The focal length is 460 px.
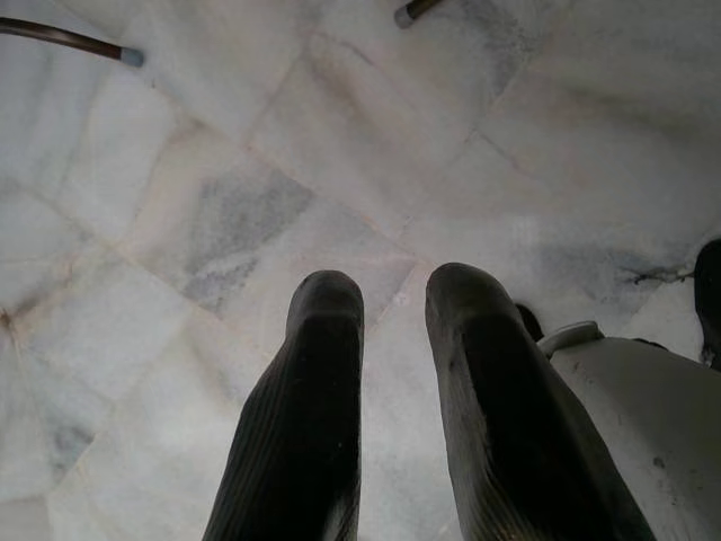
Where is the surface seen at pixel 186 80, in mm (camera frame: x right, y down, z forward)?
(-279, -296, 712)

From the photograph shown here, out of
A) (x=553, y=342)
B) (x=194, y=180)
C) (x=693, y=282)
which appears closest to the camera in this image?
(x=553, y=342)

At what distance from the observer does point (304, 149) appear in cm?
67.8

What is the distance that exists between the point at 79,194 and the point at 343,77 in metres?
0.484

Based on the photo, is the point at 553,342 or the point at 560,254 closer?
the point at 553,342

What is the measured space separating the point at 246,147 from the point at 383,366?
38.8 cm

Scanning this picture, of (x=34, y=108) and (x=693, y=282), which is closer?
(x=693, y=282)

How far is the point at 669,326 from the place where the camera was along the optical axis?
0.601 metres

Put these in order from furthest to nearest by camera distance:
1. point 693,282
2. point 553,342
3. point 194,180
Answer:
1. point 194,180
2. point 693,282
3. point 553,342

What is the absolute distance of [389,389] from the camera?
0.671 m

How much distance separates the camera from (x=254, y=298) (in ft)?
2.317

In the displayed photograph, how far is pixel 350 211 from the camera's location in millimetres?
668

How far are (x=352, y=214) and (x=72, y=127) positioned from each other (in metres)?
0.510

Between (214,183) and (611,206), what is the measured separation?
56.9 centimetres

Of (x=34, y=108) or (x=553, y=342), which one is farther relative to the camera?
(x=34, y=108)

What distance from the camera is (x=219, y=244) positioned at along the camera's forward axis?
71.2cm

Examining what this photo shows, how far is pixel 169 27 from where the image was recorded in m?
0.715

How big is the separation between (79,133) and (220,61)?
0.281 m

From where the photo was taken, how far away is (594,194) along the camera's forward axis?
0.608m

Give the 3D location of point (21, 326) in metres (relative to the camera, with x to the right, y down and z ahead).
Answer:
(-0.600, 0.096, 0.798)

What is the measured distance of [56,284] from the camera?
0.781m

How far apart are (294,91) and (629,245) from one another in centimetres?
51.3

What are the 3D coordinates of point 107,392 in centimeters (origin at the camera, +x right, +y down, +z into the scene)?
(-43.5, 20.5, 77.1)
